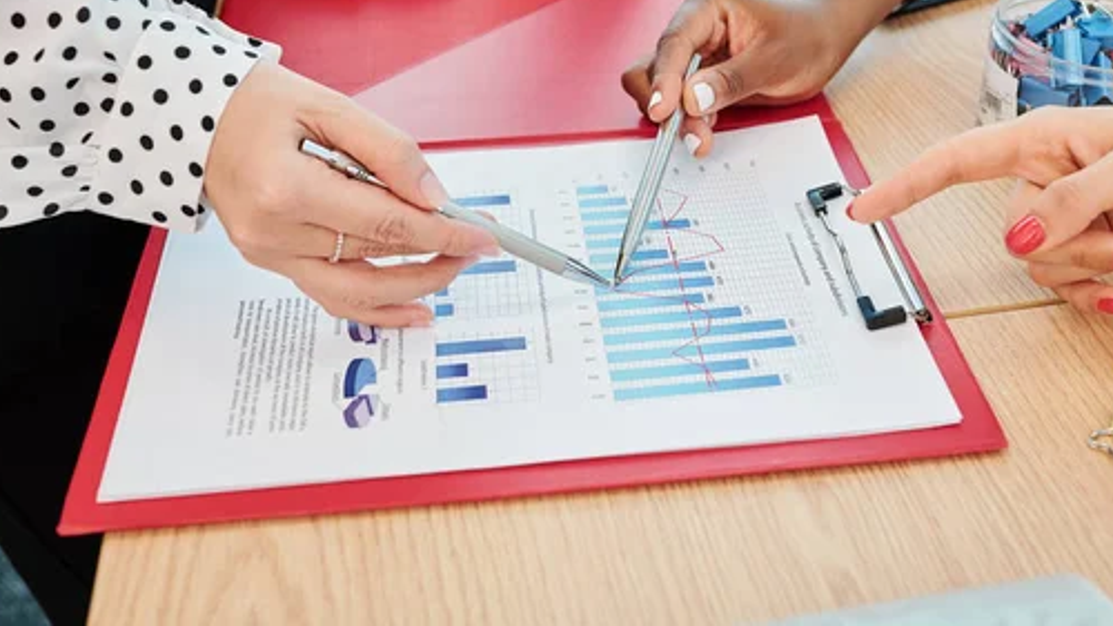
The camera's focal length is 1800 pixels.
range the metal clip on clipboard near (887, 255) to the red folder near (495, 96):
21 centimetres.
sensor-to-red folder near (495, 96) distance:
83 centimetres.
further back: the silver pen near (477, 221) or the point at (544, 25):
The point at (544, 25).
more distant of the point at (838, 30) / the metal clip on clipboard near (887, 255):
The point at (838, 30).
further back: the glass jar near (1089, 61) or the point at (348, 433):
The glass jar near (1089, 61).
